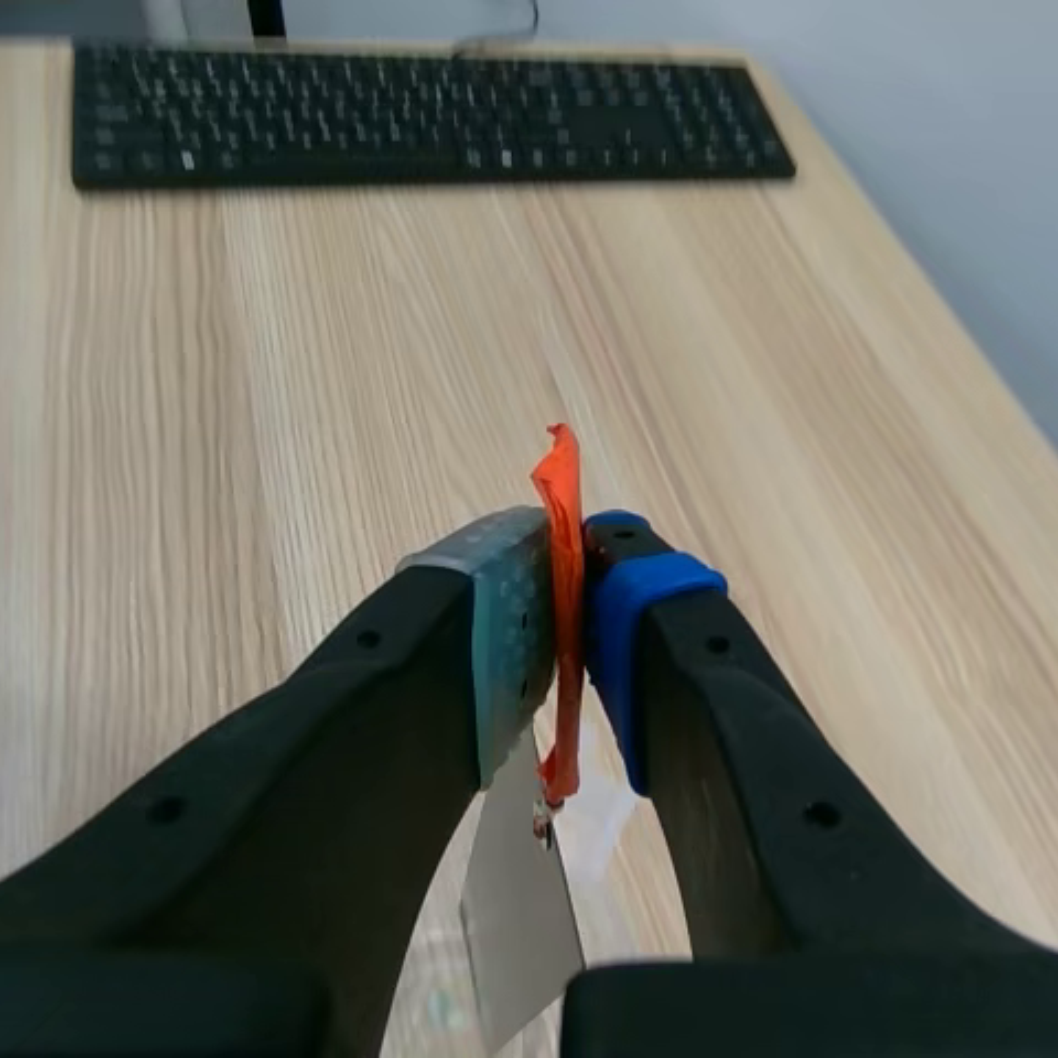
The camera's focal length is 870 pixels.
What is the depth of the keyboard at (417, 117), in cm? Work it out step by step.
True span ≈ 40.8 cm
Endpoints: (73, 117), (770, 117)
Span in the image = 770 − 73 = 697 px
Distance = focal length × true span / span in the image = 870 × 40.8 / 697 = 50.9 cm
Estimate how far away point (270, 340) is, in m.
0.405
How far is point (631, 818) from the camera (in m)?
0.312
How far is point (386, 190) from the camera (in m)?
0.480
